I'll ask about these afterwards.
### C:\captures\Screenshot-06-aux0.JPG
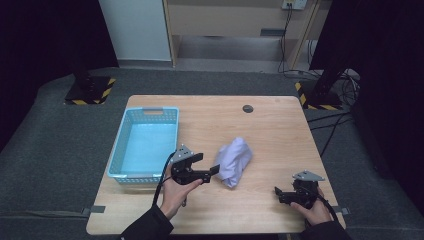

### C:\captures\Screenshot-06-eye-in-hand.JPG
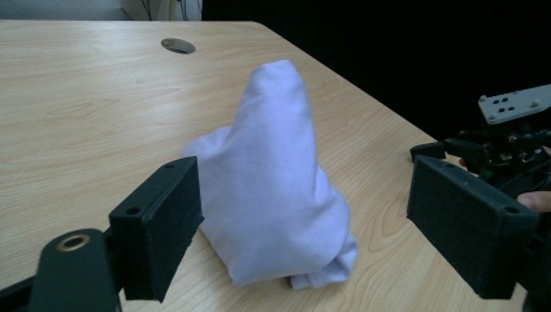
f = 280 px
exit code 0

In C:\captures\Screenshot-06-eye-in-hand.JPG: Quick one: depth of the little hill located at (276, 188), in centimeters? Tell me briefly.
16.7 cm from the camera.

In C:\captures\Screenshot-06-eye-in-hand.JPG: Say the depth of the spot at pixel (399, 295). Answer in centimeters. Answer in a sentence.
It's about 22.5 cm away.

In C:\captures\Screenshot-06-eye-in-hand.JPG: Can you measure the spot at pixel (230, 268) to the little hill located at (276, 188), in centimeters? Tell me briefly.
5.6 cm or so.

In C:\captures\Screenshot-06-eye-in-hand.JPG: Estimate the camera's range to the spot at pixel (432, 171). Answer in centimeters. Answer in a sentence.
The spot at pixel (432, 171) sits about 8.6 cm away.

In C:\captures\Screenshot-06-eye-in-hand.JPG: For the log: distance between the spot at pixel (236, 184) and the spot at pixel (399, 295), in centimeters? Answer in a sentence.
I'd say 16.3 cm.

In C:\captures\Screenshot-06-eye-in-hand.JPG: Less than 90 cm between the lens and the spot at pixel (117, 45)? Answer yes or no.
Yes.

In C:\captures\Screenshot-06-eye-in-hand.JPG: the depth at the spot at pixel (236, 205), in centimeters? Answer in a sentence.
The spot at pixel (236, 205) sits about 17.6 cm away.

